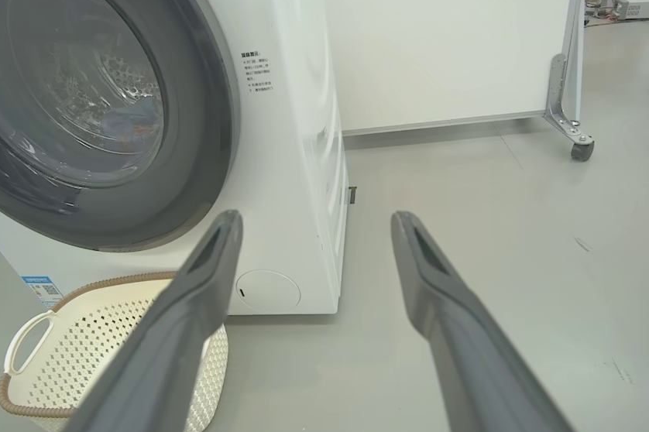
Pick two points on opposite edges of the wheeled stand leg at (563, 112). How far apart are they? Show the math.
True size ≈ 25.9 cm
Endpoints: (550, 71), (579, 160)
Size in the image = √((579 − 550)² + (160 − 71)²) = 94 px
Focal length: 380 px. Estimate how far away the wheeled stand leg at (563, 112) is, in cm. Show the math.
Distance = focal length × true size / size in the image = 380 × 25.9 / 94 = 104.7 cm
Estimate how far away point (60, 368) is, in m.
0.60
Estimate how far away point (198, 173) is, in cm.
47.5
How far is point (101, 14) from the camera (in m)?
0.42
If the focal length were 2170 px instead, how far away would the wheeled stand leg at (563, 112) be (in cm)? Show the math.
Distance = focal length × true size / size in the image = 2170 × 25.9 / 94 = 597.9 cm
